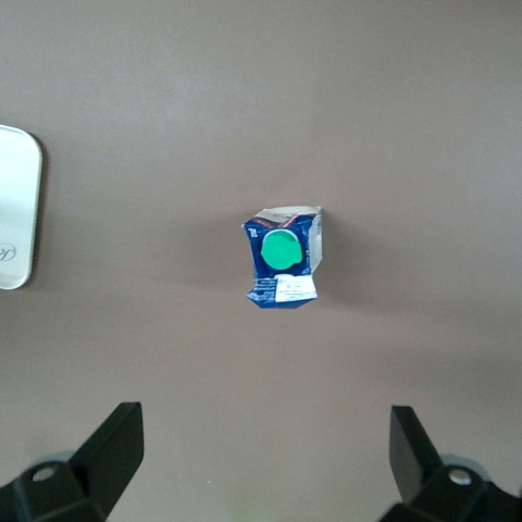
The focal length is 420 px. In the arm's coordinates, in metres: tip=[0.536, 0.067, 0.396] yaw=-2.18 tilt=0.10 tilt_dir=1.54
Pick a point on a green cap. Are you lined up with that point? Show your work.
Green cap: pixel (282, 252)
Where the gripper would land: (302, 291)
Gap right in the picture: about -0.017 m
Gap up in the picture: about 0.035 m
Picture right, in the arm's axes = (cos(yaw), sin(yaw)) = (cos(-2.18), sin(-2.18)) = (-0.572, -0.820)
Picture up, in the arm's axes = (-sin(yaw), cos(yaw)) = (0.820, -0.572)
Move = gap right * picture right + gap up * picture up = -0.017 * (-0.572, -0.820) + 0.035 * (0.820, -0.572) = (0.038, -0.006) m
New position = tip + move = (0.536, 0.067) + (0.038, -0.006) = (0.574, 0.061) m
Length of the move = sqrt(0.038^2 + (-0.006)^2) = 0.038 m
Lined up (within 0.02 m)? 0.038 >= 0.02, so no
